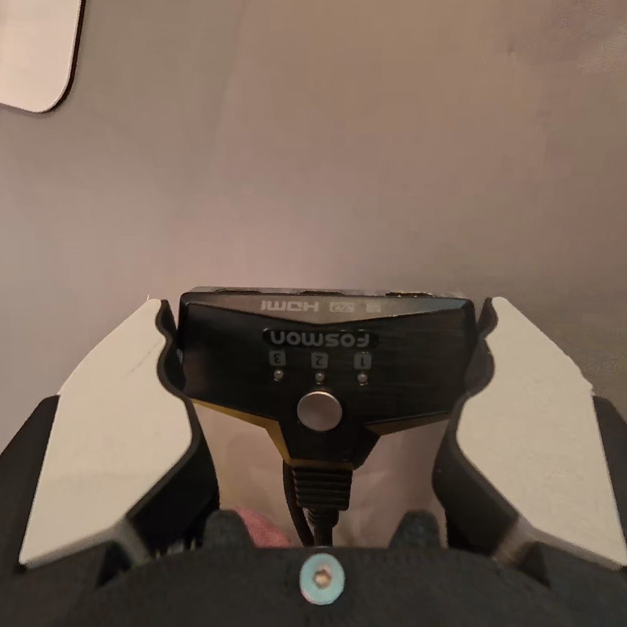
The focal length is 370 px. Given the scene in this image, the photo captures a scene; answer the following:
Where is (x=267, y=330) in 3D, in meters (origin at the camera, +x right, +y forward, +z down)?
(-0.014, 0.112, 0.005)

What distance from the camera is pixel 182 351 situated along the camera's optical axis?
4.71 inches

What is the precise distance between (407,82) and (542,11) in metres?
0.059

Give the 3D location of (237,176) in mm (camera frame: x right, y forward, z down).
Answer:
(-43, 215, -78)

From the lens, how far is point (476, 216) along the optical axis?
17.1cm

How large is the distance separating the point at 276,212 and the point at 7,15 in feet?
0.809

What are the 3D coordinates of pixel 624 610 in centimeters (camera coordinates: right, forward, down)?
(4.1, 4.7, 4.0)

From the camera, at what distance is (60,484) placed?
6.5 centimetres

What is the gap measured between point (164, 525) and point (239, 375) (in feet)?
0.180

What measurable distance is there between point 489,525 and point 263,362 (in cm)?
7.3

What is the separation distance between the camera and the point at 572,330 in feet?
0.523

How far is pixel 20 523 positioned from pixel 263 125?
0.661 ft

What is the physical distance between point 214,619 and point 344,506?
0.098m

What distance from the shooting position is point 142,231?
242 mm

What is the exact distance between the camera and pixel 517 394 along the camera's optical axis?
0.080 metres

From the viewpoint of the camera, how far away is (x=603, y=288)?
0.155m

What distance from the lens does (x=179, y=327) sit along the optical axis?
0.120 m

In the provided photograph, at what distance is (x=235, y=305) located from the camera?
0.113 metres
